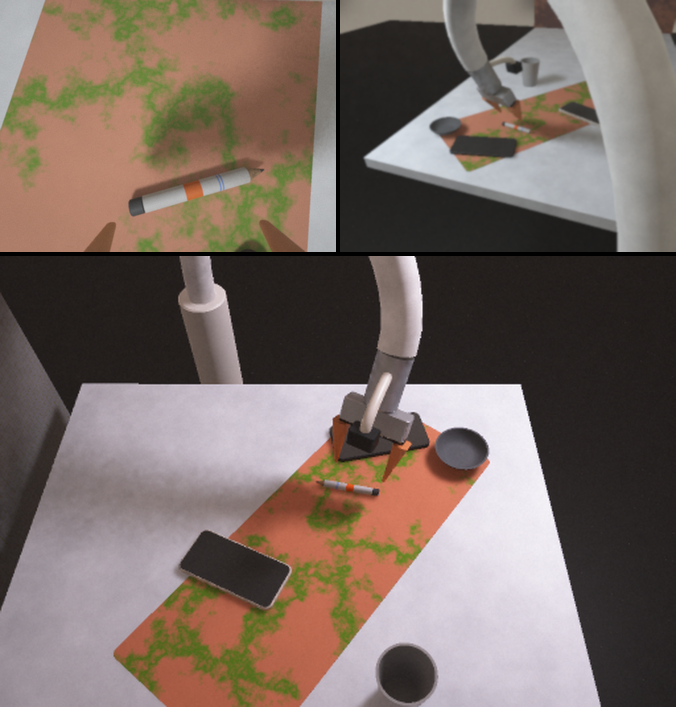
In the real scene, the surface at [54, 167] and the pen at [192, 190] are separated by 10 centimetres, point to point.
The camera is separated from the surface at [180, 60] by 15 centimetres.
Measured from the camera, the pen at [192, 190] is 13 centimetres away.
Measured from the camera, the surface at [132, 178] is 14 centimetres away.
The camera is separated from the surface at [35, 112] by 14 centimetres.
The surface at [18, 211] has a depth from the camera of 13 centimetres.
